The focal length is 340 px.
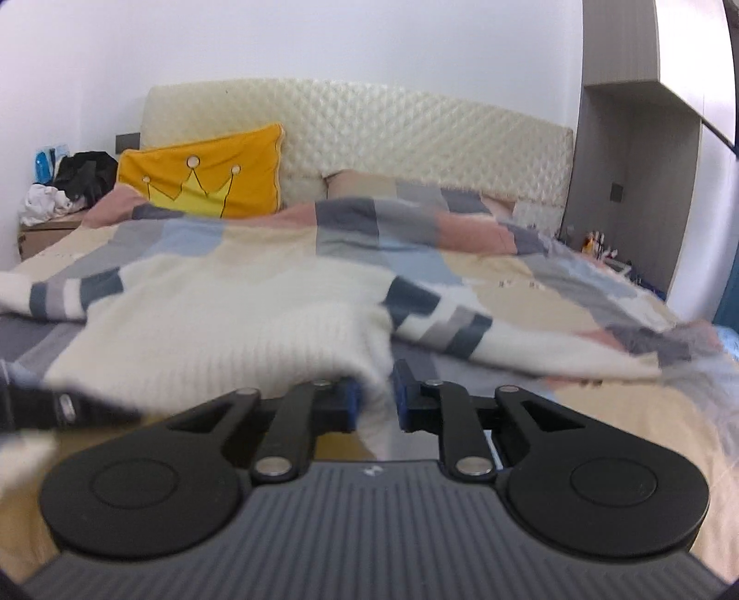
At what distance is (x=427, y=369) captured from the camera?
0.413 m

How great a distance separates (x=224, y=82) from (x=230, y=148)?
0.309 meters

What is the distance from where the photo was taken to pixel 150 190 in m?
0.936

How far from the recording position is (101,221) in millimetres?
765

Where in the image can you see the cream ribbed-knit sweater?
(221, 323)

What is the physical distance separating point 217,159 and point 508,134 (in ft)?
3.535

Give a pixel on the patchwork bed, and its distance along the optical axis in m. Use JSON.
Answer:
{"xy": [577, 295], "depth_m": 0.726}

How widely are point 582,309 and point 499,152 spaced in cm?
79.3

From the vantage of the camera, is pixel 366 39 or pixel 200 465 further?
pixel 366 39

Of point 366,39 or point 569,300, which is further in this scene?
point 366,39

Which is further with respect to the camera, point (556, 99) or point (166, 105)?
point (556, 99)

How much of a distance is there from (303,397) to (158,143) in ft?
4.573

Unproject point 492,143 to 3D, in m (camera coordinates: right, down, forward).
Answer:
(0.443, -0.552, 1.191)

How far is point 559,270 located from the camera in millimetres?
868

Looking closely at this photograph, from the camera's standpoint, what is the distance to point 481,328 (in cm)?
46.3

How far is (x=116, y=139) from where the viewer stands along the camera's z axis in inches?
43.66

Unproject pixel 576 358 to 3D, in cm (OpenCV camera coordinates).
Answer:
(29.6, 10.7, 44.1)

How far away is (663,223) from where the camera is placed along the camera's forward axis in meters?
1.107

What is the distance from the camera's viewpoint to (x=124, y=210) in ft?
2.607
